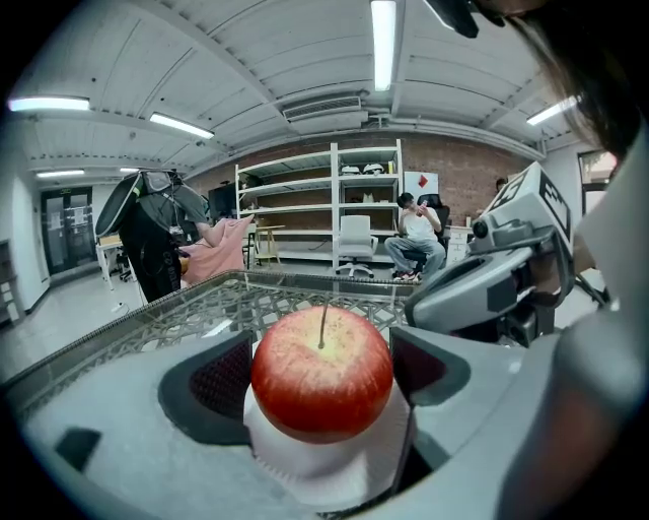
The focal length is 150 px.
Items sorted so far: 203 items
Do you think the surface at x=311, y=287 or the surface at x=303, y=233 is closer to the camera?
In the comparison between the surface at x=311, y=287 and the surface at x=303, y=233, the closer to the camera is the surface at x=311, y=287.
What's the range from the camera to the surface at x=230, y=195?
The depth at the surface at x=230, y=195 is 3.20 meters.
Which is farther away in this picture, the surface at x=238, y=197 or the point located at x=414, y=238?
For the surface at x=238, y=197 versus the point located at x=414, y=238, the deeper object is the surface at x=238, y=197.
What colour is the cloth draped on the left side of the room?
Pink
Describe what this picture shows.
A wide-angle view of a workshop-like room with a piece of fruit held up close to the camera, and shelves, equipment and a person sitting in the background.
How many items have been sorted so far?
203 items have been sorted so far.
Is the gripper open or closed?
It is partly open, with its jaws apart around an apple.
